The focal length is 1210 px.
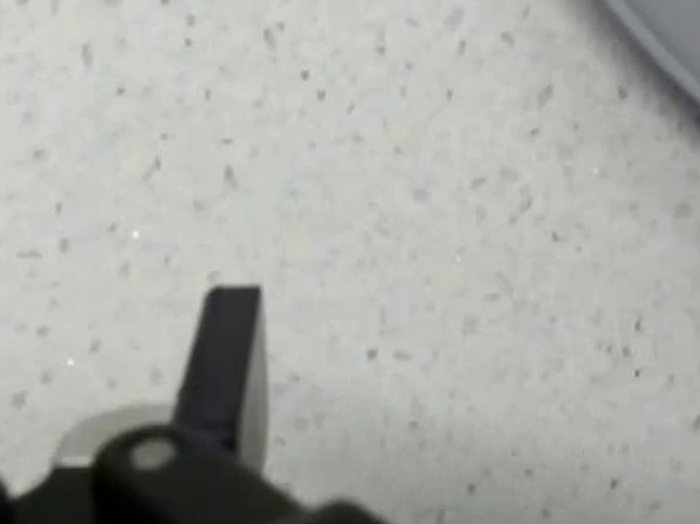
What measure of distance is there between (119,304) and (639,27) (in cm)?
11.3

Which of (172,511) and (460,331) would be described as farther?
(460,331)

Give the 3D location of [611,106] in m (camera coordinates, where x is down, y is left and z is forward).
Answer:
(-0.029, -0.049, 0.225)

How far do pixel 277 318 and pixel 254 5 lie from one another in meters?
0.06

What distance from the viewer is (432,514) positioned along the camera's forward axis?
0.786ft

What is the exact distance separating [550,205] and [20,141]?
10.4 centimetres

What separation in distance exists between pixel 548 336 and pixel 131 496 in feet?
0.45

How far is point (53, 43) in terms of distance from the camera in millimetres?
235

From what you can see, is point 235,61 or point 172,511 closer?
point 172,511

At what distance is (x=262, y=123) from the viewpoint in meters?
0.23

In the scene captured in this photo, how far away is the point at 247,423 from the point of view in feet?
0.43

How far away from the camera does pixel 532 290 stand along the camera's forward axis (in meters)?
0.23

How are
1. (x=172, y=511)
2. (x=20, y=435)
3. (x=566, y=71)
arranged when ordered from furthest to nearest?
(x=20, y=435) → (x=566, y=71) → (x=172, y=511)

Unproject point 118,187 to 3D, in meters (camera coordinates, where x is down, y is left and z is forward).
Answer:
(-0.015, 0.045, 0.237)

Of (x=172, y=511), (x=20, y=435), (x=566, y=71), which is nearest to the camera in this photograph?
(x=172, y=511)

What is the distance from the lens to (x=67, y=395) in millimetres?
244

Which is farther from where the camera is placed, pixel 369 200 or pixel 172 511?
pixel 369 200

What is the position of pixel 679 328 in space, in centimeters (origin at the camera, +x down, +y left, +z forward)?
(1.2, -6.2, 23.0)

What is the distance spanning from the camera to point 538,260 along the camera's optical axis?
23.1 cm

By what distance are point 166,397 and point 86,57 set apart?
69 mm

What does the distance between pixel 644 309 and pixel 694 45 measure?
5.2 centimetres

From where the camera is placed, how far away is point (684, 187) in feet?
0.74

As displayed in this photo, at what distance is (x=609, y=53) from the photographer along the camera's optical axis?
22.4cm
